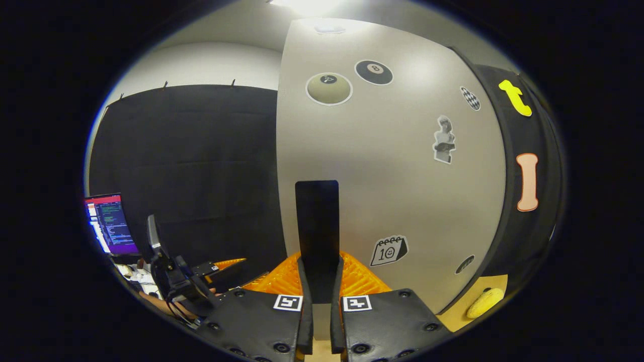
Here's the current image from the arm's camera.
Prompt: What's the distance to the black door handle at [317, 226] from the camera position?
Response: About 102 mm from the camera.

Prompt: Is point [398, 195] located more distant from the camera compared to point [292, 275]? Yes or no?
Response: Yes

Prompt: So how far away from us is the cabinet door at [383, 176] in this picture?
Response: Around 127 mm.

Prompt: Check whether the distance from the camera to point [408, 97] is below 60 mm. Yes or no?
Response: No

Prompt: What depth would a depth sensor at the camera report for point [361, 169]?
Response: 128 mm or so.

Prompt: Point [337, 113] is how far from the camera?
Response: It's roughly 126 mm from the lens.

